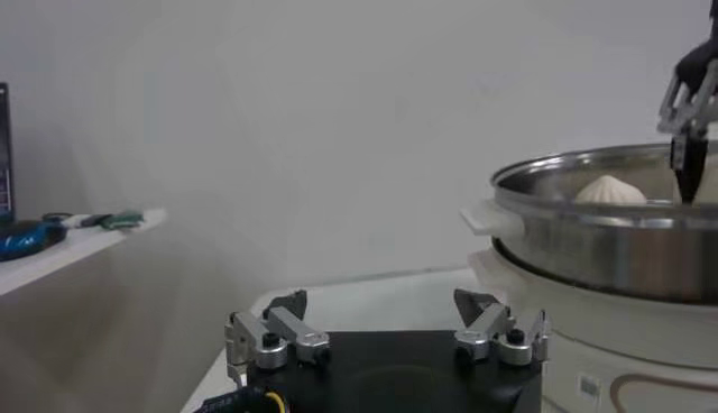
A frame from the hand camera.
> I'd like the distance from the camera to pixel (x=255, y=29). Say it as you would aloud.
Sixty-four centimetres
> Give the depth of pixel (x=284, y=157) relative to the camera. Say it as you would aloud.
Seventy centimetres
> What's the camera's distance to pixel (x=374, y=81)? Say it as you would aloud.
Sixty-five centimetres
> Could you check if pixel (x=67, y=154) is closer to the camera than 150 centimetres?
Yep
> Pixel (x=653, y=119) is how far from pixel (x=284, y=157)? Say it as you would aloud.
Sixty-six centimetres
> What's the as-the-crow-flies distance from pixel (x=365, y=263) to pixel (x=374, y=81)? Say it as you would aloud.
Thirty-four centimetres
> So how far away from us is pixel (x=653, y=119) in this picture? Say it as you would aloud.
Sixty-three centimetres
